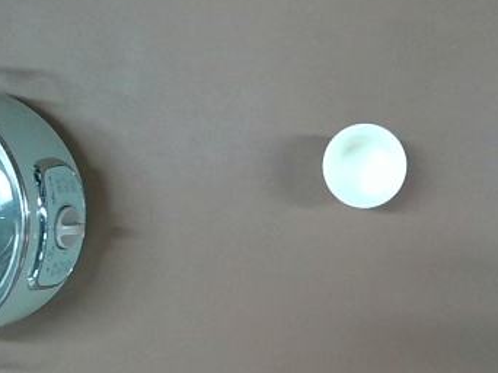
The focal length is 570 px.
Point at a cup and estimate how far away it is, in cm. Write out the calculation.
Pixel: (364, 158)
Edge pixels: (335, 136), (393, 195)
Apparent size = sqrt((393 - 335)**2 + (195 - 136)**2) = 83 px
Real size ~ 7.7 cm
Distance from the camera = focal length * real size / apparent size = 570 * 7.7 / 83 = 52.9 cm
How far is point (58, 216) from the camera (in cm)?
51.4
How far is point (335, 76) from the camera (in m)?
0.59
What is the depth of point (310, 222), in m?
0.61
